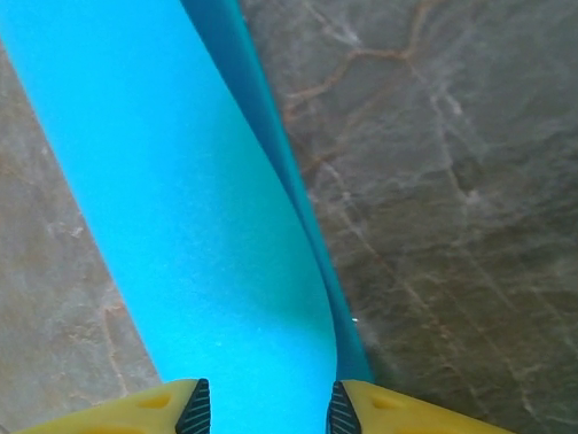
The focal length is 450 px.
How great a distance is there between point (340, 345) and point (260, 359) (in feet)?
0.10

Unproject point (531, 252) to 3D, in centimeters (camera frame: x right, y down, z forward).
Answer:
(3.5, 0.5, 6.5)

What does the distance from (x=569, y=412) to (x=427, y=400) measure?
24 millimetres

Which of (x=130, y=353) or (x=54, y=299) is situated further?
(x=54, y=299)

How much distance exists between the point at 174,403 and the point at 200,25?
0.234ft

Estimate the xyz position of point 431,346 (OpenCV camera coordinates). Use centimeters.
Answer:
(2.6, 2.3, 8.1)

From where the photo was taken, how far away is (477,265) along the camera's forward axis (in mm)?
71

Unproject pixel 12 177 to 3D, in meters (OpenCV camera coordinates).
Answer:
(-0.121, -0.017, 0.190)

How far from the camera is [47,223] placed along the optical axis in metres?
0.18

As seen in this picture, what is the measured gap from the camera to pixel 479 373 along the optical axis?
7.7 centimetres

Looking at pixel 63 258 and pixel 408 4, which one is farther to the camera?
pixel 63 258

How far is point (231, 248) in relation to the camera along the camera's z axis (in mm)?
107

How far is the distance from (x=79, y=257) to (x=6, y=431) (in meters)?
0.47

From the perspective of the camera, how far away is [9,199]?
202 millimetres

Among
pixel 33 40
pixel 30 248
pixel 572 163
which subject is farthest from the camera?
pixel 30 248

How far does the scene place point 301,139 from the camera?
8.4 cm

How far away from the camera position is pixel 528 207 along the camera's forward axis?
6.3 centimetres

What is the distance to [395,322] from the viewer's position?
0.279 feet

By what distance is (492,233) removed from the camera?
68 mm

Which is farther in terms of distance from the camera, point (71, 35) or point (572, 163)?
point (71, 35)

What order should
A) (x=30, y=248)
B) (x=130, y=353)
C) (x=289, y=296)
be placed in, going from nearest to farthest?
(x=289, y=296) < (x=130, y=353) < (x=30, y=248)

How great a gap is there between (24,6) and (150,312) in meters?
0.10
